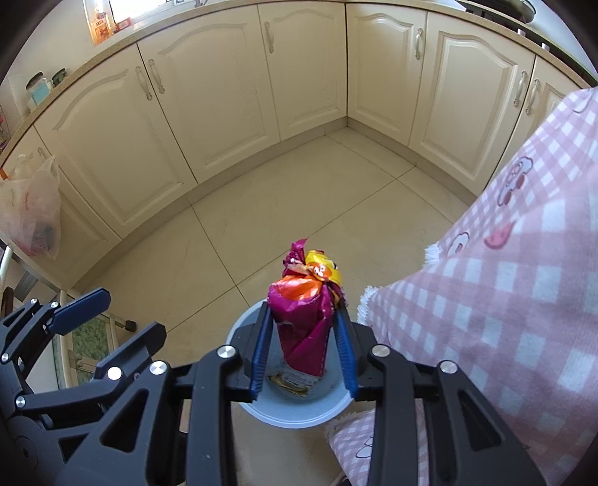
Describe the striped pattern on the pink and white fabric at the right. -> The pink and white fabric is checked, not striped.
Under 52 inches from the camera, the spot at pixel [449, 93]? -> yep
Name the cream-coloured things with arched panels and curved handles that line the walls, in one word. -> Cabinets
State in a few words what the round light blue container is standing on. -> The tiled floor
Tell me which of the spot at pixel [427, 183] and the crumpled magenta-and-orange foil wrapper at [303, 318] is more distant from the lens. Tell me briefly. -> Looks like the spot at pixel [427, 183].
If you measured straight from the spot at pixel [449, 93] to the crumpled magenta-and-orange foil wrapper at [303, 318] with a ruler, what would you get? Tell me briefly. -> Looks like 36.7 inches.
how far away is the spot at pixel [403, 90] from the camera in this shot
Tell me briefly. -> 28.5 inches.
